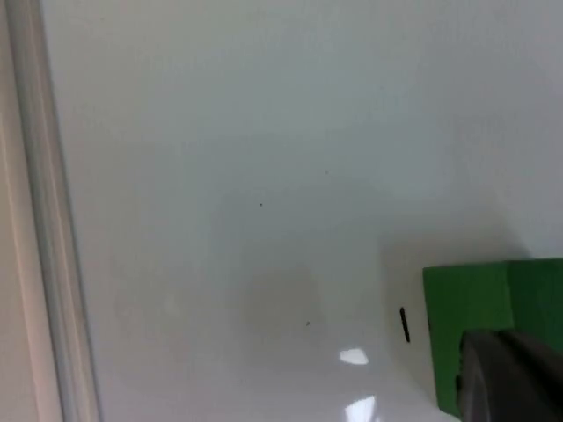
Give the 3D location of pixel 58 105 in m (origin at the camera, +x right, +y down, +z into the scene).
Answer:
(-0.076, -0.039, 0.182)

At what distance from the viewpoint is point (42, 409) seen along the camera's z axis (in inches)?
6.52

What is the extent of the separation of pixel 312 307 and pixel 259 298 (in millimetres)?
19

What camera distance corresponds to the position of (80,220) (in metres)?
0.177

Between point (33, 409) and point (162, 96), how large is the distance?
0.109m

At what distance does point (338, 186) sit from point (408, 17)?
0.077 m

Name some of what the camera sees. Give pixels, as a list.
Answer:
- green cube [493, 325]

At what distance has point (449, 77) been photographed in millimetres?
217

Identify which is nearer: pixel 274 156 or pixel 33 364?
pixel 33 364

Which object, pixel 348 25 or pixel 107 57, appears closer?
pixel 107 57

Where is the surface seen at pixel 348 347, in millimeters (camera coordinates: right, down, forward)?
(22, 44, 189)

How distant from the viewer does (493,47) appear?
0.733 ft

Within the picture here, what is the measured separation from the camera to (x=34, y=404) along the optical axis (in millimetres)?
165

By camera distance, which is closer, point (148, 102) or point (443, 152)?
point (148, 102)

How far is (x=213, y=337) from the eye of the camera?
0.180 meters

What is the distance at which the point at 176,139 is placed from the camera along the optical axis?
0.189m

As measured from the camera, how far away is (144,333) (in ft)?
0.575
